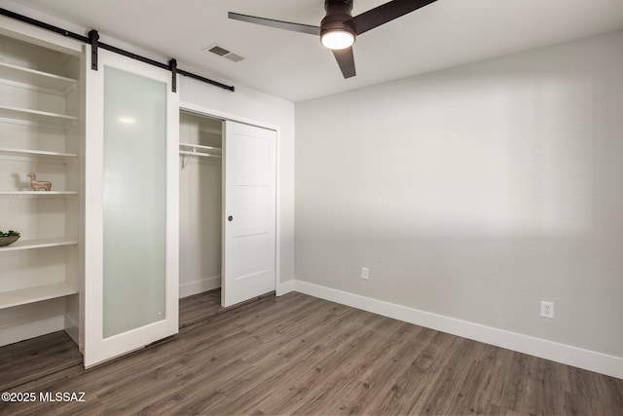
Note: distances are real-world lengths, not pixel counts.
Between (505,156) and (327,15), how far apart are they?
1.94 metres

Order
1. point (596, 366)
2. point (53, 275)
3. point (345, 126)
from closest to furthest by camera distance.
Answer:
1. point (596, 366)
2. point (53, 275)
3. point (345, 126)

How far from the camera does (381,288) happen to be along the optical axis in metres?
3.48

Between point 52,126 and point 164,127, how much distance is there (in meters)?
0.98

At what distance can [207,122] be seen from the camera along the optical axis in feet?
13.3

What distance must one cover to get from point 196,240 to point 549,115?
3910mm

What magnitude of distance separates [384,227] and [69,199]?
304cm

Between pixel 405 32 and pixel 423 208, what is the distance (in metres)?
1.62

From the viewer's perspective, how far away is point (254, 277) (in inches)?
149

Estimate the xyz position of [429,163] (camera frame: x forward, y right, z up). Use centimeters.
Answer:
(312, 119, 45)

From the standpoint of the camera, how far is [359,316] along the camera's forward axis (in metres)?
3.42

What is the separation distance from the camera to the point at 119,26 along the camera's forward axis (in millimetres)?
2316

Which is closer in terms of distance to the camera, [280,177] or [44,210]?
[44,210]

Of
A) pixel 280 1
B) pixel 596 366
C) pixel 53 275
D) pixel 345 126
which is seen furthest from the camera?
pixel 345 126

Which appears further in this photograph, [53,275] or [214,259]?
[214,259]

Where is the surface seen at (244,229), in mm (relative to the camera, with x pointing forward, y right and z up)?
(3676, -787, -253)

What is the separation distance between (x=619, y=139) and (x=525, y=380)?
1.88 meters

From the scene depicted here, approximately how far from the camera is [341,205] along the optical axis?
3.79 metres

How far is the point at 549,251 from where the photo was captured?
8.34 ft

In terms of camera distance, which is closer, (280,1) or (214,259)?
(280,1)

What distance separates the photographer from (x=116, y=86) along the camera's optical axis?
247 cm

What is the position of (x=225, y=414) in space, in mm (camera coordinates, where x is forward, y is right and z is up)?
(1883, -521, -1248)

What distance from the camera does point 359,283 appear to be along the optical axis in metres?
3.66
